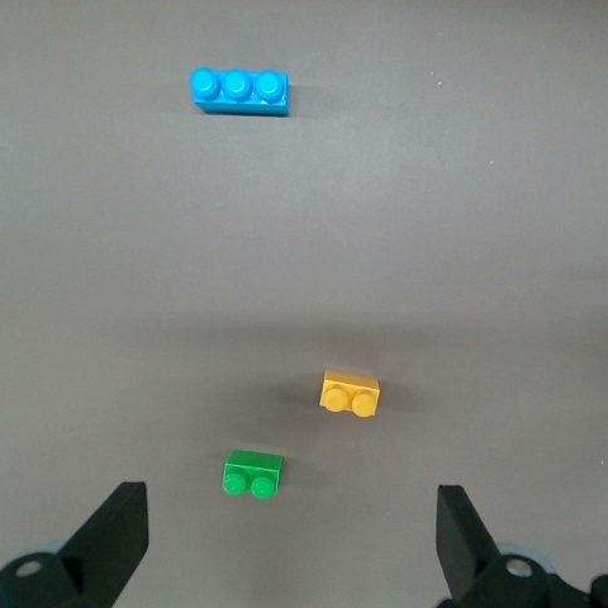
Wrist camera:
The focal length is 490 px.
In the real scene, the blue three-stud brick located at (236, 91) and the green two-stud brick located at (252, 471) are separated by 40.5 cm, point to point.
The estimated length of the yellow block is 6.2 cm.
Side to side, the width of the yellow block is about 3.9 cm.
